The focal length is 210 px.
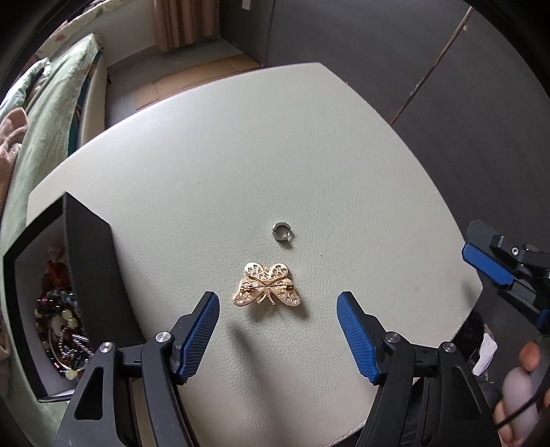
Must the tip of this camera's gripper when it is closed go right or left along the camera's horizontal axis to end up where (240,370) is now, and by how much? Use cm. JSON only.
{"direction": "left", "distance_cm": 2.3}

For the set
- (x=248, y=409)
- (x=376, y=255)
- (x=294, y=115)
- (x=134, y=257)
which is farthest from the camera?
(x=294, y=115)

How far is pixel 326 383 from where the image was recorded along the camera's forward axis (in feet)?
0.385

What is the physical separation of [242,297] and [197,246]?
0.152 feet

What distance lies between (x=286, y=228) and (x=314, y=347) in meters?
0.084

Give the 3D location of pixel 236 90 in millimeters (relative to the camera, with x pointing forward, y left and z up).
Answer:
(182, 42, 158)

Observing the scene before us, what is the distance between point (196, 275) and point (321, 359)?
0.100m

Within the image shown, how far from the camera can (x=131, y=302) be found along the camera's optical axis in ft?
0.387

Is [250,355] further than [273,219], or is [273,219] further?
[273,219]

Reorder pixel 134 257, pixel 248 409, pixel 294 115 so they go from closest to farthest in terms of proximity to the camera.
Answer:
pixel 248 409 < pixel 134 257 < pixel 294 115

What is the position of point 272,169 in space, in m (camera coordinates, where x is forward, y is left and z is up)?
(0.158, 0.003, 0.054)

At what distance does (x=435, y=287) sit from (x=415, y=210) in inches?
2.86

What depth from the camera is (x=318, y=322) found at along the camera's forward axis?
13.1 centimetres

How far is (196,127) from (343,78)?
2.077 ft

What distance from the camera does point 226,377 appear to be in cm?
11.3

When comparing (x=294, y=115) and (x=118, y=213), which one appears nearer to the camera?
(x=118, y=213)

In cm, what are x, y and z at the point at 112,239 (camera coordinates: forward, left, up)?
(12.7, 12.6, 0.0)

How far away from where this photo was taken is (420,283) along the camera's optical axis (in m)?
0.145

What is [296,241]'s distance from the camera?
0.145m

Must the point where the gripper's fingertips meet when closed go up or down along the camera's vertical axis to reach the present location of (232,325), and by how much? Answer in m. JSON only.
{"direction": "down", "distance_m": 0.020}

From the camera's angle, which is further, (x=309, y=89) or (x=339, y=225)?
(x=309, y=89)

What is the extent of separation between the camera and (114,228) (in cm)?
13.0

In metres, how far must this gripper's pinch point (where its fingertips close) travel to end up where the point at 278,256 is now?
0.025

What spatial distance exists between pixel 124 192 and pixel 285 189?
132 mm

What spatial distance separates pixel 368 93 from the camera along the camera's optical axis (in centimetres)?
48.6

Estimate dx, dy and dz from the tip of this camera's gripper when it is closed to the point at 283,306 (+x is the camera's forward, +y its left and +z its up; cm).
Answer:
(0.2, -0.5, -0.9)

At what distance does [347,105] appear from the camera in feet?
0.626
